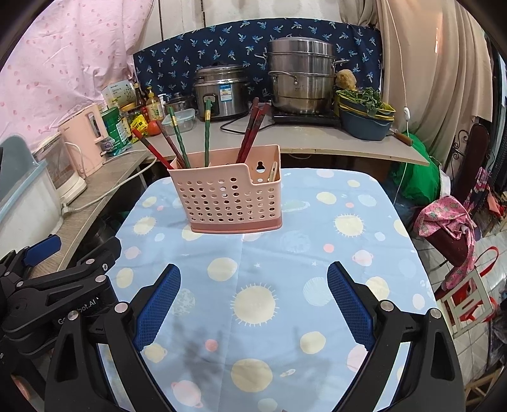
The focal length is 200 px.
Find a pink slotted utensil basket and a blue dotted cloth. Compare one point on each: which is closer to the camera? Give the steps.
Pink slotted utensil basket: pixel (226, 196), depth ≈ 32.3 cm
Blue dotted cloth: pixel (254, 333), depth ≈ 23.6 cm
Depths: 23.6 < 32.3
Closer to the camera: blue dotted cloth
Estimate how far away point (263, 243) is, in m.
0.35
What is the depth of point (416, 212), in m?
0.76
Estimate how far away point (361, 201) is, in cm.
41.4
